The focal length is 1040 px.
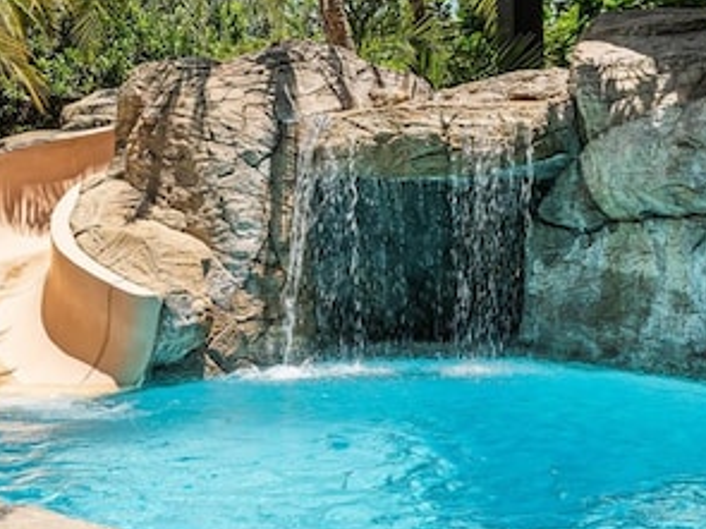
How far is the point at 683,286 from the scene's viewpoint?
877 cm

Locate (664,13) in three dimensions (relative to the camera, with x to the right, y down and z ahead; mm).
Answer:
(3096, -2506, 10004)

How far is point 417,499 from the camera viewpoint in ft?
16.9

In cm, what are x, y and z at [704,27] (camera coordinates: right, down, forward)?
(340, -229, 967)

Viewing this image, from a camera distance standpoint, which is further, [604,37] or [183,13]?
[183,13]

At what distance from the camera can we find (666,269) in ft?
29.3

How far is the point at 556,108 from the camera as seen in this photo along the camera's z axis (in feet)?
31.9

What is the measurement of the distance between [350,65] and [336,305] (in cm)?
258

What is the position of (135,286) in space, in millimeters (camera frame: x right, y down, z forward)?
(-1929, 188, 9597)

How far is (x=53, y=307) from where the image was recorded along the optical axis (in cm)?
1057

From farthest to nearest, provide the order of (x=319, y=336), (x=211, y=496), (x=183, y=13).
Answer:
(x=183, y=13) > (x=319, y=336) > (x=211, y=496)

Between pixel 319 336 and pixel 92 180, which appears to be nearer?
pixel 319 336

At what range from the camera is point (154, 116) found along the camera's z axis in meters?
11.3

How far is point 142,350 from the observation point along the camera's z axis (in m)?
9.35

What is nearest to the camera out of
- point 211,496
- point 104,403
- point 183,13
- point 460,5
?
point 211,496

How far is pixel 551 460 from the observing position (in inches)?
228

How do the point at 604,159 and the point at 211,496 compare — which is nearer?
the point at 211,496

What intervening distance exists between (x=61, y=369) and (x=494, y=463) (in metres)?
5.20

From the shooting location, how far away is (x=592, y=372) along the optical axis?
29.7ft

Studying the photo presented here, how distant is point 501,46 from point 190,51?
37.0 ft

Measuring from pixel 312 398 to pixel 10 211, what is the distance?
288 inches

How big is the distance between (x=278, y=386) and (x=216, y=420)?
147cm

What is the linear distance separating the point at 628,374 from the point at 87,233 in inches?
220
